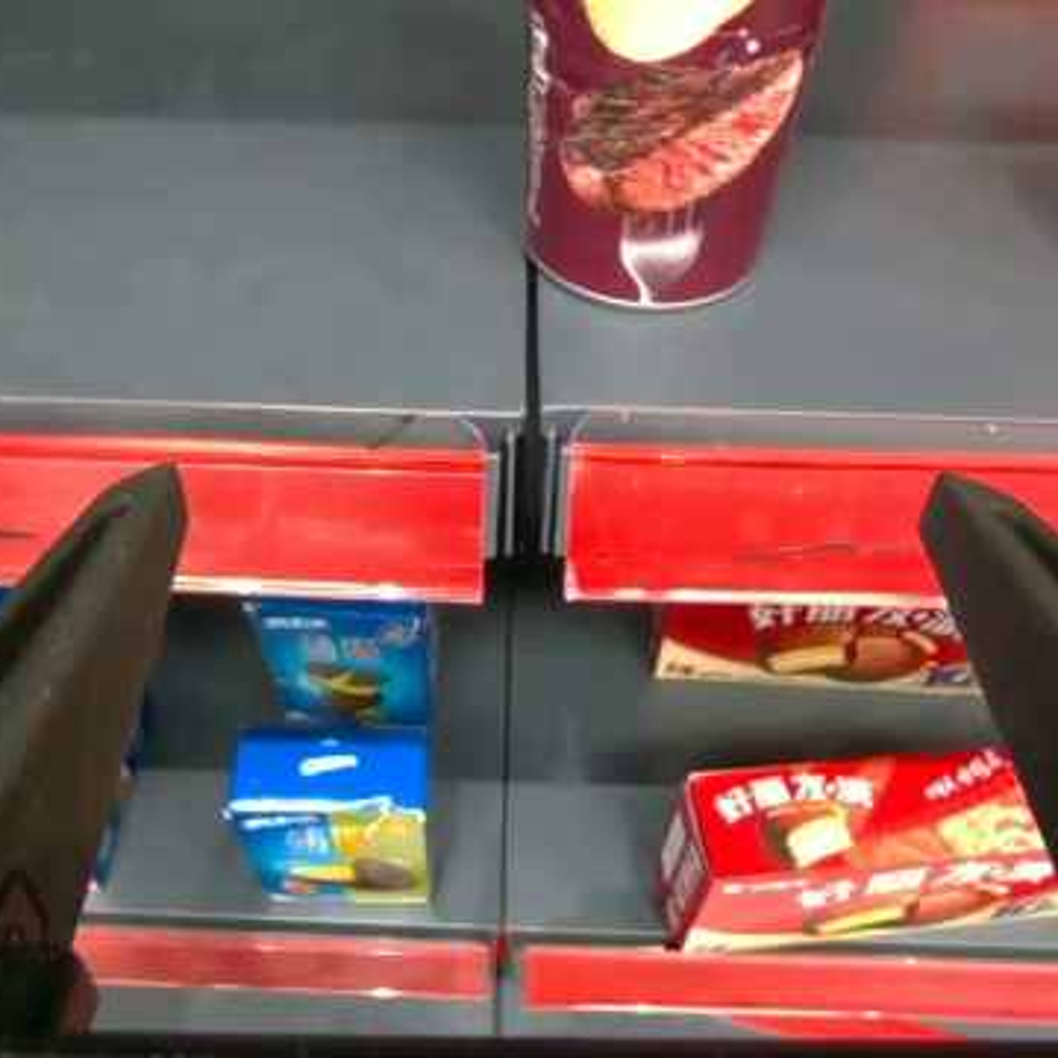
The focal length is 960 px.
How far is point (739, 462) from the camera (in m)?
0.23
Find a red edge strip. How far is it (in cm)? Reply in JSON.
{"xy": [383, 968], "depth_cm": 53.0}
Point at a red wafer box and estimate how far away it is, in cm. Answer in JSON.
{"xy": [827, 850], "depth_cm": 43.8}
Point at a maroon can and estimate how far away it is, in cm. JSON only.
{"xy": [668, 77], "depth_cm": 20.4}
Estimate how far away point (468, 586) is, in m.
0.25
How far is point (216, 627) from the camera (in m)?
0.62
